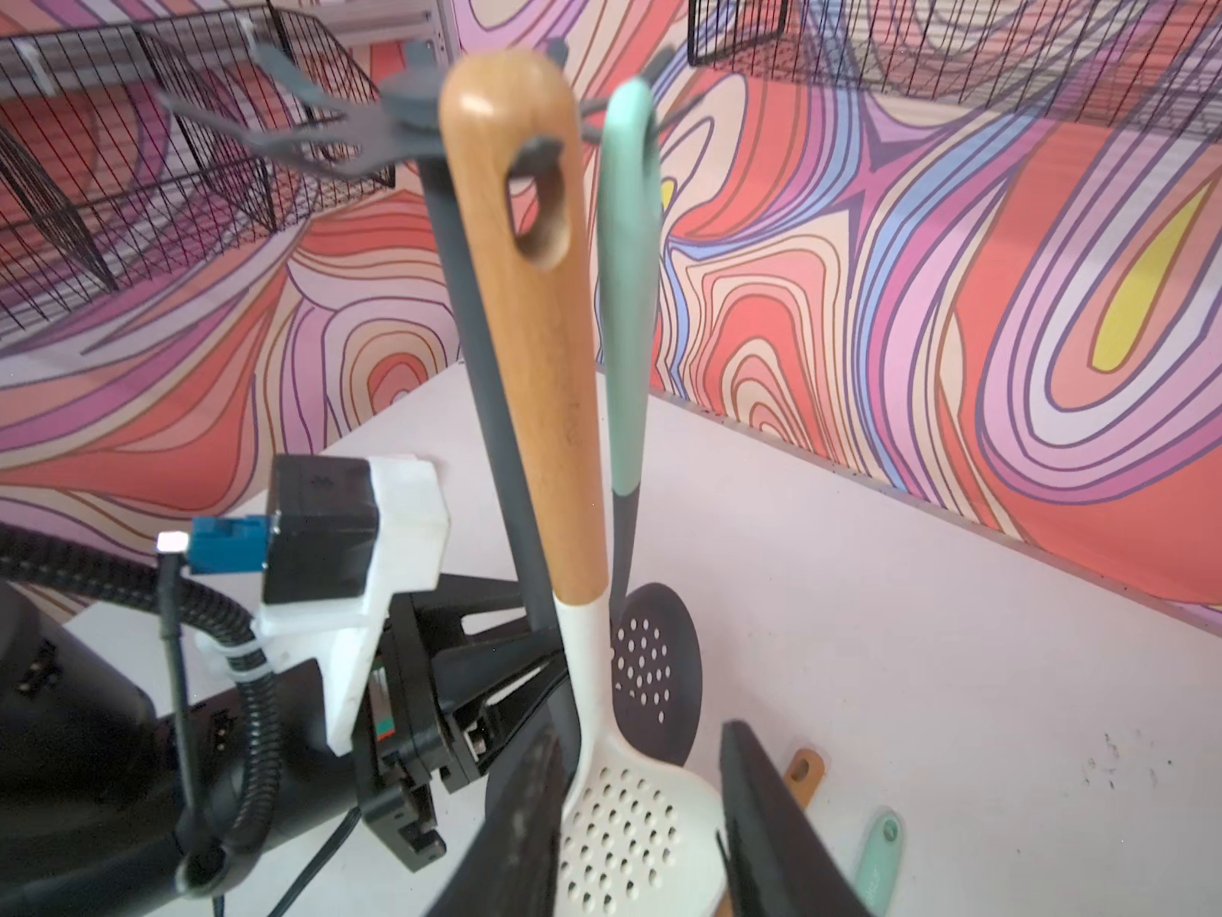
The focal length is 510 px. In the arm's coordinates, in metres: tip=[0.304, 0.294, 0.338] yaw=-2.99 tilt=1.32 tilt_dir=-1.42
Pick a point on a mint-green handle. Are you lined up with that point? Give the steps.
Mint-green handle: at (886, 838)
Going straight down, the gripper lands: below the picture
Error right in the picture: about 0.177 m
Error up in the picture: about 0.071 m
Picture right, in the arm's axes = (cos(yaw), sin(yaw)) = (cos(-2.99), sin(-2.99)) = (-0.989, -0.151)
Picture up, in the arm's axes = (-sin(yaw), cos(yaw)) = (0.151, -0.989)
Move = error right * picture right + error up * picture up = 0.177 * (-0.989, -0.151) + 0.071 * (0.151, -0.989) = (-0.164, -0.097) m
New position = tip + move = (0.304, 0.294) + (-0.164, -0.097) = (0.140, 0.197) m
Length of the move = sqrt((-0.164)^2 + (-0.097)^2) = 0.191 m
Lined up (within 0.02 m)? 0.191 >= 0.02, so no
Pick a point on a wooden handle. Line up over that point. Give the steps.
Wooden handle: at (509, 103)
Going straight down, the gripper lands: below the picture
Error right in the picture: about -0.022 m
Error up in the picture: about 0.051 m
Picture right, in the arm's axes = (cos(yaw), sin(yaw)) = (cos(-2.99), sin(-2.99)) = (-0.989, -0.151)
Picture up, in the arm's axes = (-sin(yaw), cos(yaw)) = (0.151, -0.989)
Move = error right * picture right + error up * picture up = -0.022 * (-0.989, -0.151) + 0.051 * (0.151, -0.989) = (0.029, -0.047) m
New position = tip + move = (0.304, 0.294) + (0.029, -0.047) = (0.333, 0.247) m
Length of the move = sqrt(0.029^2 + (-0.047)^2) = 0.055 m
Lined up to begin with (within 0.02 m)? 0.055 >= 0.02, so no
